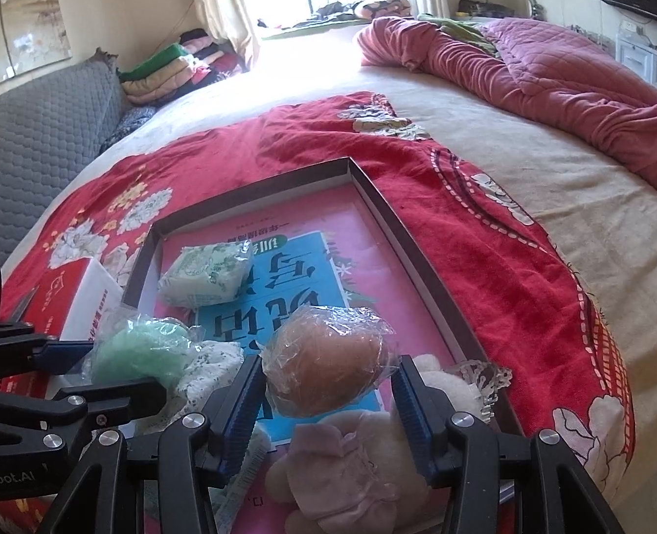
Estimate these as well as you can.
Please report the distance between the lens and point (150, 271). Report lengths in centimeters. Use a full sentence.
The camera is separated from point (150, 271) by 25.9 centimeters.

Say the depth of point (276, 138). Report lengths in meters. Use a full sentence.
Looking through the camera, point (276, 138) is about 0.429 meters away.

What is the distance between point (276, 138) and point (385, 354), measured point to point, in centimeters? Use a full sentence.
A string stretched from point (276, 138) to point (385, 354) would measure 40.9 centimeters.

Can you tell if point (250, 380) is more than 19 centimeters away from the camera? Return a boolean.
False

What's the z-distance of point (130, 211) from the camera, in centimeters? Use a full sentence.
The camera sees point (130, 211) at a depth of 41.7 centimeters.

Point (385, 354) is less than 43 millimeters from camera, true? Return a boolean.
False

